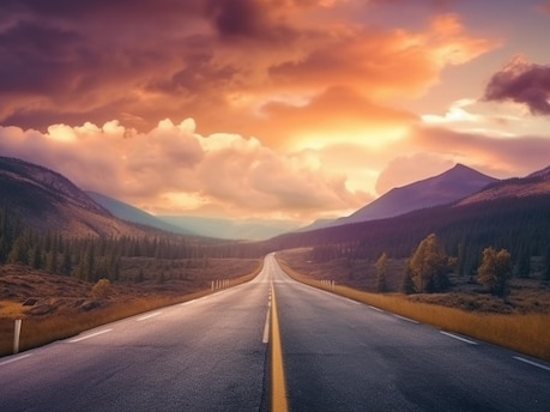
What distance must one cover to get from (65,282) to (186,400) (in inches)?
3061

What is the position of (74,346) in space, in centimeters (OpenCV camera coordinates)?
(-493, 348, 1122)

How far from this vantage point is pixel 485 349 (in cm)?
1138

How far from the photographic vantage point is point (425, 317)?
18035mm

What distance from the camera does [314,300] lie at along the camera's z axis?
98.2 feet

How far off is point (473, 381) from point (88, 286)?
76.6 metres

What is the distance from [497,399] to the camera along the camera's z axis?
21.7ft

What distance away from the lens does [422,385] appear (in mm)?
7387

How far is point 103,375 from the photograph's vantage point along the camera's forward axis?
25.9 ft

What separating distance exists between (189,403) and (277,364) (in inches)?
120

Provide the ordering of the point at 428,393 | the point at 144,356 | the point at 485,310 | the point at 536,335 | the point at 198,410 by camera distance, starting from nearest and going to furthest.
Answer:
the point at 198,410 → the point at 428,393 → the point at 144,356 → the point at 536,335 → the point at 485,310

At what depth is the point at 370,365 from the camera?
901 centimetres

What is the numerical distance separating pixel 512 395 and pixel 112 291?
62970 mm

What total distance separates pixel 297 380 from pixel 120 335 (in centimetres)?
730

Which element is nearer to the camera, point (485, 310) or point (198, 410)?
point (198, 410)

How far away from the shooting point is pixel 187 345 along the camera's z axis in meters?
11.3

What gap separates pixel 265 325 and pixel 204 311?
5927 mm

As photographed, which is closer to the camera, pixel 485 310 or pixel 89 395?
pixel 89 395

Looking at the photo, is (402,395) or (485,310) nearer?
(402,395)

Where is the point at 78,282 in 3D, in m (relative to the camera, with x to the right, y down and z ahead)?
(-33.78, 13.15, 78.37)

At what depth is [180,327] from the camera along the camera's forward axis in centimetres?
1491

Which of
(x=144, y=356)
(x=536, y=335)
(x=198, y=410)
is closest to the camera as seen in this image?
(x=198, y=410)

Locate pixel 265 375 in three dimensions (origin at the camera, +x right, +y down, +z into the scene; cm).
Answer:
(-17, 294, 790)
